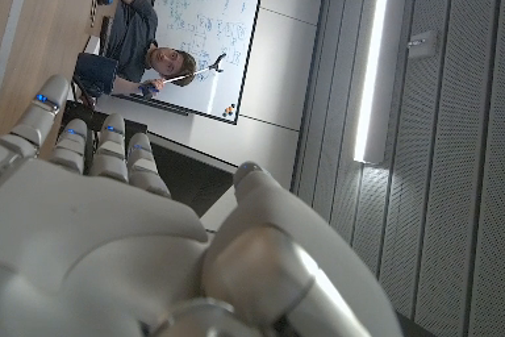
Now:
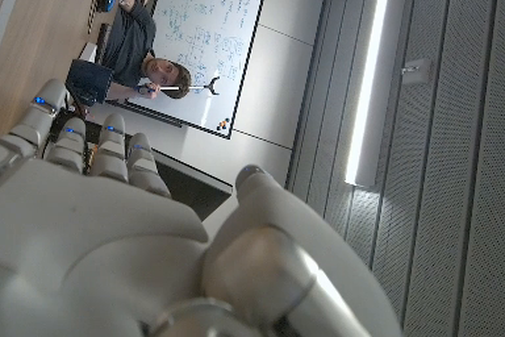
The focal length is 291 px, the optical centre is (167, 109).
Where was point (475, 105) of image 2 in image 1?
[483, 75]
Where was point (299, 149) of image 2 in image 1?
[305, 132]
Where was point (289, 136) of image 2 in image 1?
[296, 118]
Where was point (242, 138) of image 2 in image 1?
[249, 123]
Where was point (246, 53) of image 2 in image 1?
[249, 37]
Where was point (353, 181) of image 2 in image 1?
[361, 158]
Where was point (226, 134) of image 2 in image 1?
[233, 120]
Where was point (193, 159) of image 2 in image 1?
[202, 145]
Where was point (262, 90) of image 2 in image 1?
[266, 74]
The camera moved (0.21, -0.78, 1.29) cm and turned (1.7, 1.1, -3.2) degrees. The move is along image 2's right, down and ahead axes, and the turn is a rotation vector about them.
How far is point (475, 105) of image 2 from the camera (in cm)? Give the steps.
Match in image 1: (483, 75)
Lens distortion: small
Corrected for the turn = (483, 75) rotated by (-1.7, -1.1, 3.2) degrees = (472, 101)
Disparity in y = 101 − 105 = -4 px, too small to triangulate
Depth ≈ 129.2 cm
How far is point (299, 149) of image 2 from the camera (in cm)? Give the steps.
Match in image 1: (305, 132)
Lens distortion: small
Corrected for the turn = (305, 132) rotated by (-1.7, -1.1, 3.2) degrees = (297, 148)
Disparity in x = 297 − 299 = -2 px, too small to triangulate
Depth ≈ 241.2 cm
